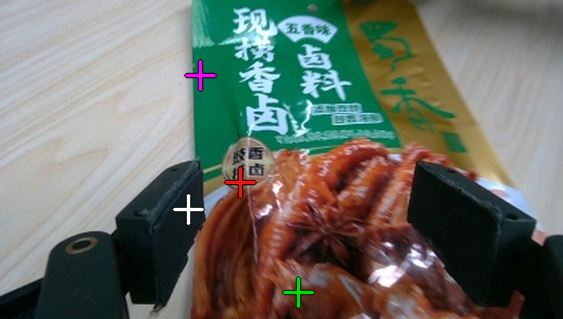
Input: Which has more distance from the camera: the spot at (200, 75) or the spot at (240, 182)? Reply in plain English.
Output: Comparing the spot at (240, 182) with the spot at (200, 75), the object at greater depth is the spot at (200, 75).
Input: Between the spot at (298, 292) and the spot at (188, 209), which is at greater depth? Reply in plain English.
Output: Measured from the camera, the farther of the spot at (298, 292) and the spot at (188, 209) is the spot at (298, 292).
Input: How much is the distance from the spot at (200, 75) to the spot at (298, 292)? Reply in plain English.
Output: The direct distance between the spot at (200, 75) and the spot at (298, 292) works out to 12.3 cm.
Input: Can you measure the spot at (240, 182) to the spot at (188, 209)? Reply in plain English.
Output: As the crow flies, the spot at (240, 182) to the spot at (188, 209) is 4.6 cm.
